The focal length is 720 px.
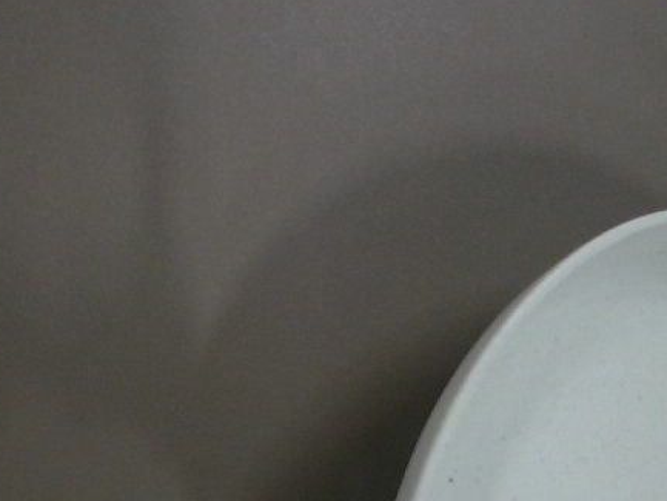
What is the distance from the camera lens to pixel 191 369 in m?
0.178

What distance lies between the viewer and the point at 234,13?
18.4cm

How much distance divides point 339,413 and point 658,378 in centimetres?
9.1

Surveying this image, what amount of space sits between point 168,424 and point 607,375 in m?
0.117

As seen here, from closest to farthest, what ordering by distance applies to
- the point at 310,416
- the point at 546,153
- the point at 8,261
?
the point at 8,261, the point at 310,416, the point at 546,153

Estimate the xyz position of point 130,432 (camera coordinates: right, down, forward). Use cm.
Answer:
(-5.0, 4.4, 17.2)

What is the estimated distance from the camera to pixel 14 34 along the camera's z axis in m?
0.166

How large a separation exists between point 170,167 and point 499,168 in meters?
0.095

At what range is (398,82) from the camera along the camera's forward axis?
20.0 centimetres

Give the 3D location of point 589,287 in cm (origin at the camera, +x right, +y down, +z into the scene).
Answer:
(6.7, 1.0, 18.9)

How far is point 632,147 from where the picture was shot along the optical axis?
22.9cm

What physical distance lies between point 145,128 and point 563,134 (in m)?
0.123

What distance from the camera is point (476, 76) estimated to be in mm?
209

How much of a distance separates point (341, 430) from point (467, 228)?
0.068 meters

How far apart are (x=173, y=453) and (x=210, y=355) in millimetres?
26

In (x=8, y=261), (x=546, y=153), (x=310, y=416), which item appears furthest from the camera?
(x=546, y=153)

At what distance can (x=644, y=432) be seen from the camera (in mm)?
201

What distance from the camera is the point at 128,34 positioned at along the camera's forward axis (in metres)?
0.175

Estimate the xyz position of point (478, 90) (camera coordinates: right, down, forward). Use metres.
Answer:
(0.042, -0.046, 0.209)

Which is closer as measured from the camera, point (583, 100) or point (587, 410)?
point (587, 410)

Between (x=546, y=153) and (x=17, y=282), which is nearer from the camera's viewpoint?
(x=17, y=282)

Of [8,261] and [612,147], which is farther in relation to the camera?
[612,147]

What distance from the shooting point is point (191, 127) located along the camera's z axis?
0.588 feet
